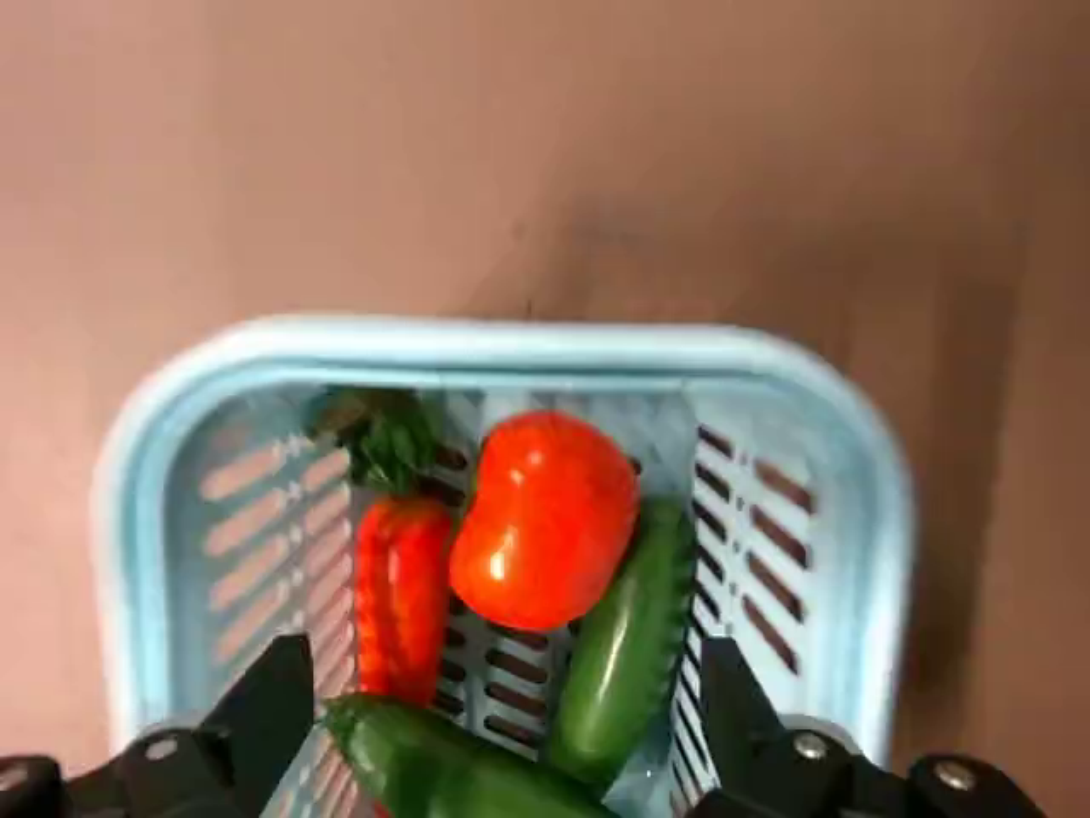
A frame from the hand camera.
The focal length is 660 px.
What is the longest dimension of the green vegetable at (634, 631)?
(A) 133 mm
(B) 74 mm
A
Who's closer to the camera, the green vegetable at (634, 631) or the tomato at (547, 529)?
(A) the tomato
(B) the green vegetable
A
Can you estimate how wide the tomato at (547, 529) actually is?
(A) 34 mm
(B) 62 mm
B
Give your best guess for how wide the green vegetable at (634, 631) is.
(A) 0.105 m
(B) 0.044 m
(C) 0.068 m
B
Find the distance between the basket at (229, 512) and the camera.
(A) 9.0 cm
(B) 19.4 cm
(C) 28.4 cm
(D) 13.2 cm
B
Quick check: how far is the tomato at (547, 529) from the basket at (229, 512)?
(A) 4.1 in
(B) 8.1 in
A
